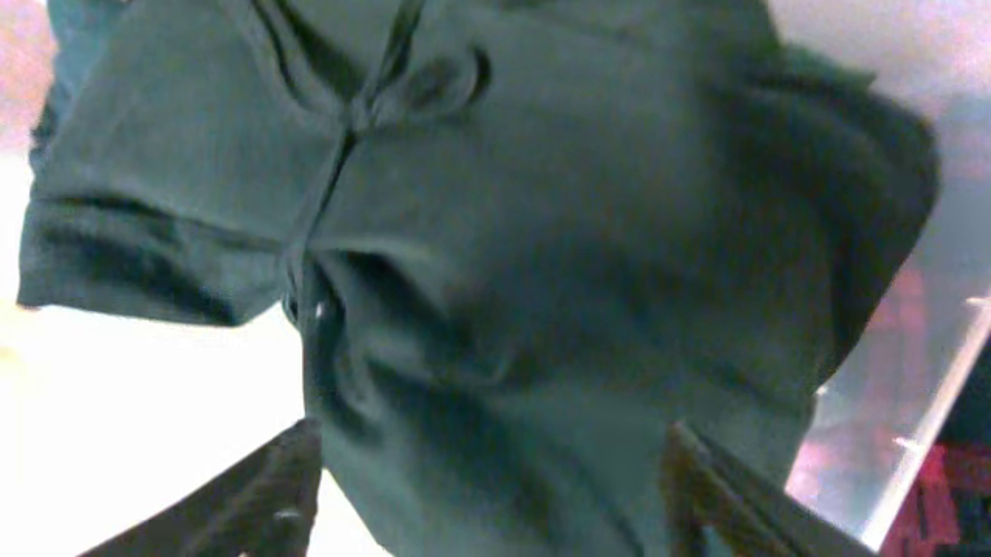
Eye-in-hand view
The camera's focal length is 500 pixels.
In which direction and by how much should the end effector translate sideways to align with the dark teal garment at pixel (573, 211)? [centimetres] Return JSON. Count right as positive. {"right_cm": 2.7}
In the camera's picture, would you move the gripper up or down to point at the dark teal garment at pixel (573, 211)? Return JSON. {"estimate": "up"}
Report the depth value at the dark teal garment at pixel (573, 211). [centimetres] Return JSON. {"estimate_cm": 16.5}
